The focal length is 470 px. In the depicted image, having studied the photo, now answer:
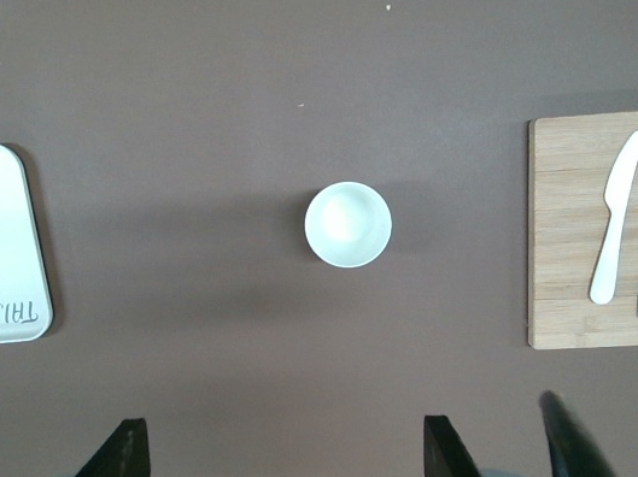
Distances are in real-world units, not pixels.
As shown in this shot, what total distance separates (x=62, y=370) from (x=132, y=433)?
0.473 m

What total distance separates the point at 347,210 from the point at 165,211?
0.652ft

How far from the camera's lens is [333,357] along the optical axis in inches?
20.13

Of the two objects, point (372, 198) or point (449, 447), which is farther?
point (372, 198)

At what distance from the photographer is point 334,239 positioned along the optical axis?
1.491ft

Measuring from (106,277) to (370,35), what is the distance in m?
0.380

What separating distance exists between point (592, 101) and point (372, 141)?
0.221 metres

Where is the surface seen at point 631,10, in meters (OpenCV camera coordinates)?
(0.300, -0.219, 0.453)

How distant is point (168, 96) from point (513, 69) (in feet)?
1.146

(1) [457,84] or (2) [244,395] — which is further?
(2) [244,395]

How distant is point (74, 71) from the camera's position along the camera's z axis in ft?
1.597

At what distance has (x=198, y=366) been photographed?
52.0 cm

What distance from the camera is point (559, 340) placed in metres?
0.484

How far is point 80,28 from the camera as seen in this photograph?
481mm

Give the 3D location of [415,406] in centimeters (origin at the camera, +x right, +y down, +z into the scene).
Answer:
(10.8, 18.8, 51.4)

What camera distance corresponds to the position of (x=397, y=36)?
0.467 m

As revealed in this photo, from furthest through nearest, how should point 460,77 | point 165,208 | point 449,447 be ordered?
1. point 165,208
2. point 460,77
3. point 449,447

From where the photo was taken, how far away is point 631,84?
461 mm

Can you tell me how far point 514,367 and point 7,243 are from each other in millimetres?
573

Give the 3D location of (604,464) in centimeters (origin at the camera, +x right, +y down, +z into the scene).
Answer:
(6.3, 5.0, 10.1)

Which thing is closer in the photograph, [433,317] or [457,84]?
[457,84]

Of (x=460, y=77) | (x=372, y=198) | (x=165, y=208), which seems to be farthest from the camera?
(x=165, y=208)

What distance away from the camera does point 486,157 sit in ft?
1.566
